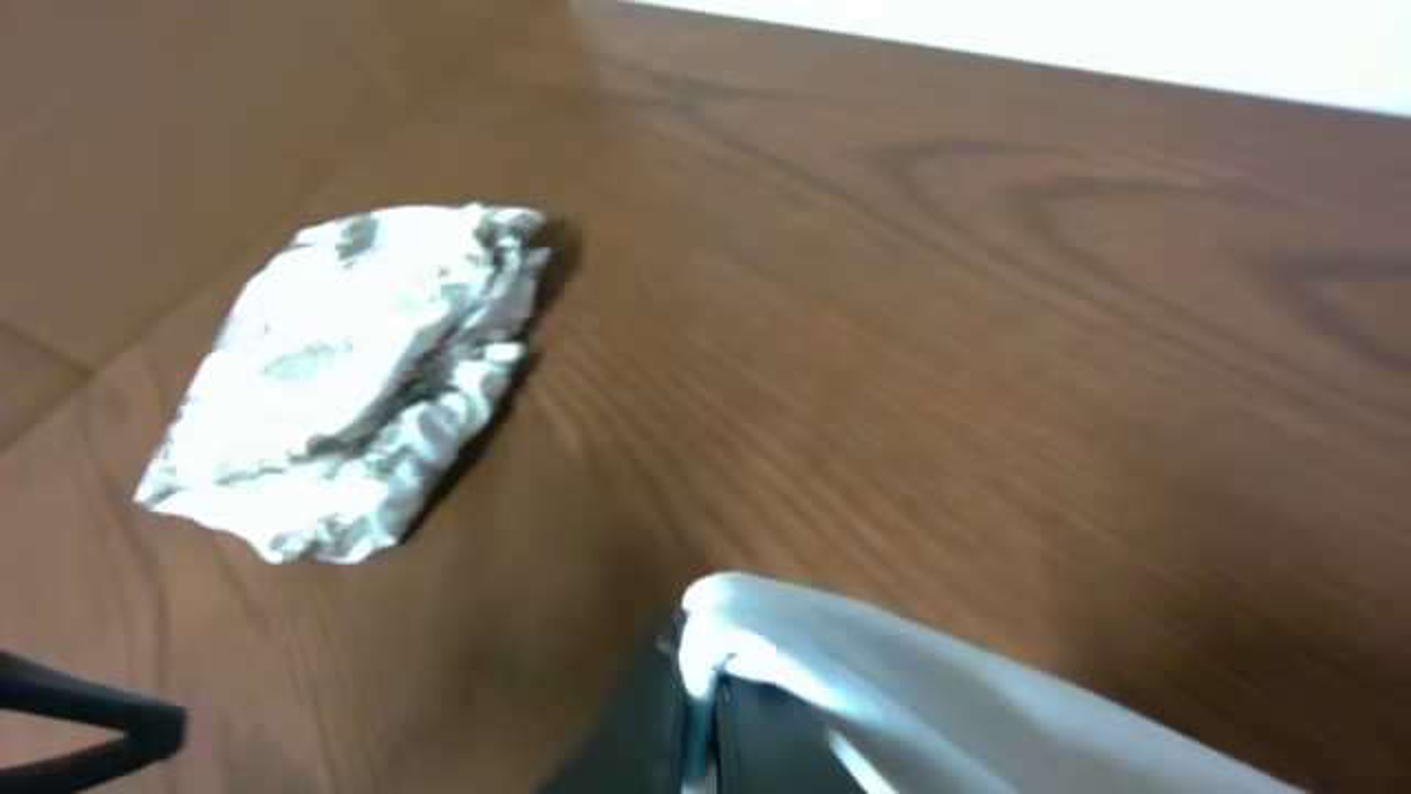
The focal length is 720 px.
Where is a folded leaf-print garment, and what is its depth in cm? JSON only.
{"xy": [353, 387], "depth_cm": 37.5}
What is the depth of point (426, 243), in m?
0.434
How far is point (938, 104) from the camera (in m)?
0.423
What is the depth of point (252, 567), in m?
0.422
